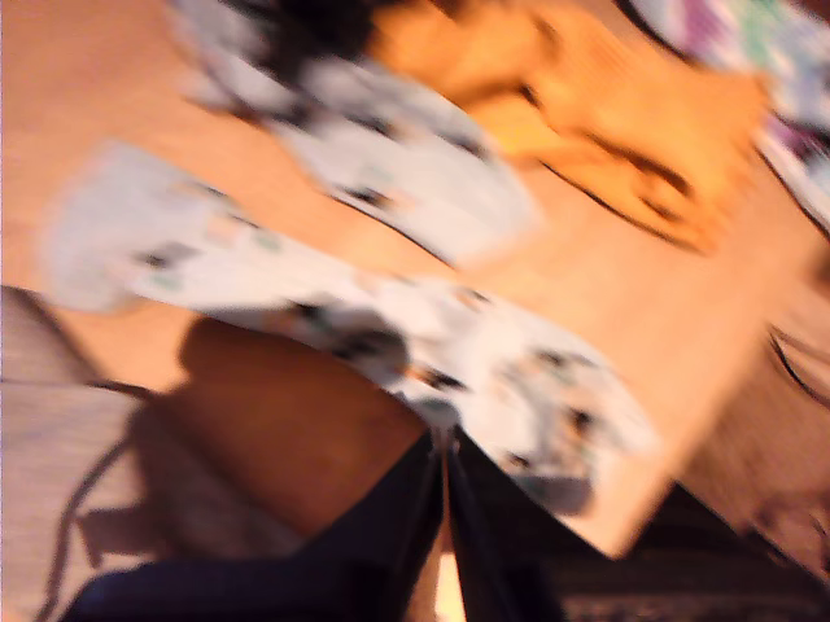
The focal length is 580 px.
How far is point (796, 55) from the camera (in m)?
0.344
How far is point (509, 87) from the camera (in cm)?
32.8
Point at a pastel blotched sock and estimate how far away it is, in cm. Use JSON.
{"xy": [474, 362], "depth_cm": 27.2}
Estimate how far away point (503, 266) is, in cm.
29.0
